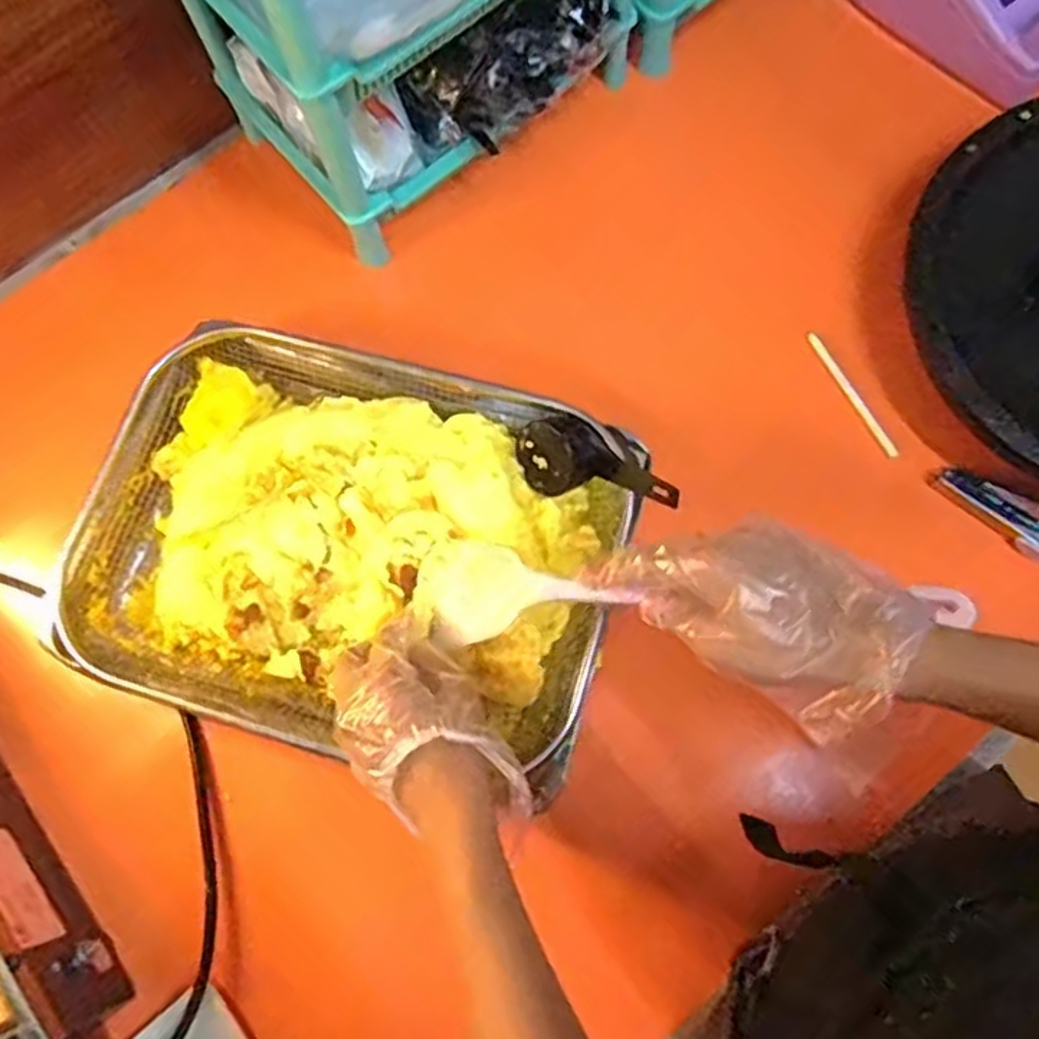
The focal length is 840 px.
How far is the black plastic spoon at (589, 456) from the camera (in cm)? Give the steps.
Opposite edges: (523, 474), (678, 490)
Physical size across the line of sight ≈ 10.6 cm
Apparent size = √((678 − 523)² + (490 − 474)²) = 156 px
Depth = focal length × physical size / apparent size = 840 × 10.6 / 156 = 57.1 cm
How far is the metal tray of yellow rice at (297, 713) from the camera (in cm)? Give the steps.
Opposite edges: (93, 484), (606, 623)
Physical size across the line of sight ≈ 37.9 cm
Apparent size = √((606 − 93)² + (623 − 484)²) = 531 px
Depth = focal length × physical size / apparent size = 840 × 37.9 / 531 = 60.0 cm
